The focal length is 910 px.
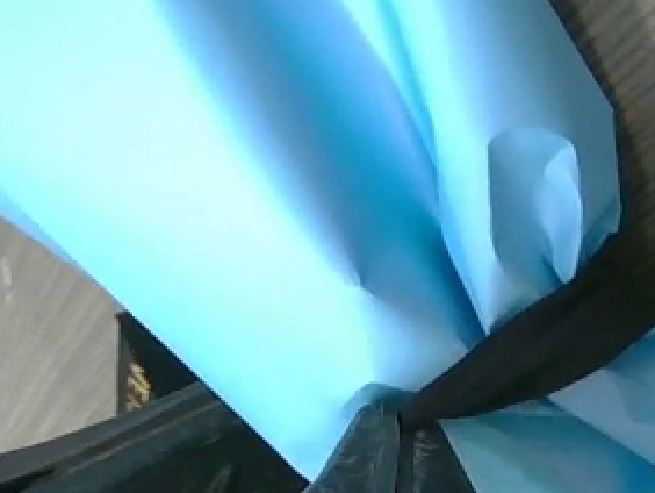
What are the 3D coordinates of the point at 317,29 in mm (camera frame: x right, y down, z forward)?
(-1, -34, 150)

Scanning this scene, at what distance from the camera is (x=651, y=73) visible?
16.2 cm

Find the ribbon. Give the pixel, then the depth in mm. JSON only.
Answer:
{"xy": [563, 338], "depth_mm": 137}

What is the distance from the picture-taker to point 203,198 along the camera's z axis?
0.483 ft

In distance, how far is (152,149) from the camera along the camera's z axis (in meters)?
0.149

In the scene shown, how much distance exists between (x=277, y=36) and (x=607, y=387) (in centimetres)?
7.5

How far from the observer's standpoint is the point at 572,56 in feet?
0.497

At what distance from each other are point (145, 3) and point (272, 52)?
0.066 feet

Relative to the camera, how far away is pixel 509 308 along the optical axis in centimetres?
13.8

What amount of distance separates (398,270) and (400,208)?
1.1 centimetres

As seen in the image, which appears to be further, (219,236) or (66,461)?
(66,461)

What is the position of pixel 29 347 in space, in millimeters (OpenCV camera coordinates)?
(-132, 46, 416)

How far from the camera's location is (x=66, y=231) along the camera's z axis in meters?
0.165

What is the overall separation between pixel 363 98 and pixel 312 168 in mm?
16

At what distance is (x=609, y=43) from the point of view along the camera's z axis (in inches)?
6.59

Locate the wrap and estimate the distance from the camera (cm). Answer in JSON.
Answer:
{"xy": [205, 82], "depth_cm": 14.2}

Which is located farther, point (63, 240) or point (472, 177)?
point (63, 240)

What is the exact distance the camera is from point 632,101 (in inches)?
6.53

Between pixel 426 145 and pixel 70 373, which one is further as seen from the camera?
pixel 70 373
